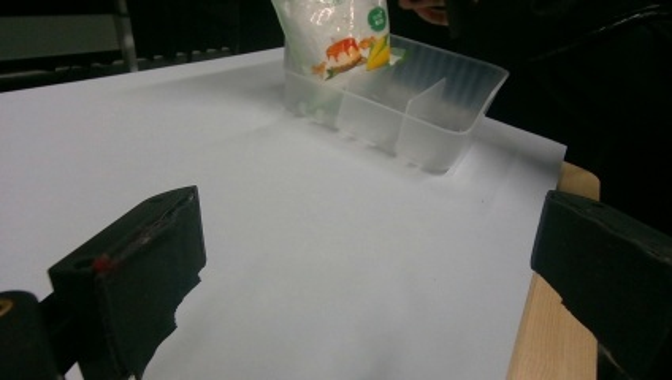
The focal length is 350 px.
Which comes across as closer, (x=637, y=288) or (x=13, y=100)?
(x=637, y=288)

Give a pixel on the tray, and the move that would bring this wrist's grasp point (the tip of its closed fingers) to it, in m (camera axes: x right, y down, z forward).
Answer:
(412,102), offset (0.069, -0.098, 0.238)

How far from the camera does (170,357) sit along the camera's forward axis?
0.171 metres

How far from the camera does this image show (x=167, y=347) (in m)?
0.174

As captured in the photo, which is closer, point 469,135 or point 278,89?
point 469,135

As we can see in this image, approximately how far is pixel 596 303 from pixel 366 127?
0.314m

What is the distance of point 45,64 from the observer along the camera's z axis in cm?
177.3

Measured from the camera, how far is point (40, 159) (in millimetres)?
275

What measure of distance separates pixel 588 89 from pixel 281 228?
39.9cm

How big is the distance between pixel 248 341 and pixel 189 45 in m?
2.681

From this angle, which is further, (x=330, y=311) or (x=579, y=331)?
(x=579, y=331)

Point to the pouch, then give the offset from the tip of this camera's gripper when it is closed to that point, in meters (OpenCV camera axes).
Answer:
(336, 40), offset (-0.009, -0.177, 0.275)

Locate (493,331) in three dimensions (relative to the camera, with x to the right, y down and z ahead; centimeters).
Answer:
(9.9, 8.9, 21.4)

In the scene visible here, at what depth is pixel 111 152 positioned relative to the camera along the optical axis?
0.298m

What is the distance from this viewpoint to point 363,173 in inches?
13.35

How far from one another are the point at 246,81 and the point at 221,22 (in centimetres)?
140.0

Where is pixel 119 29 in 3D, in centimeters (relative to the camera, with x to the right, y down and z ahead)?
(-97.8, -72.8, 153.9)

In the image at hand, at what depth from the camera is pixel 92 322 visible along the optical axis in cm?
5.5

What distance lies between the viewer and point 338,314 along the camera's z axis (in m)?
0.207
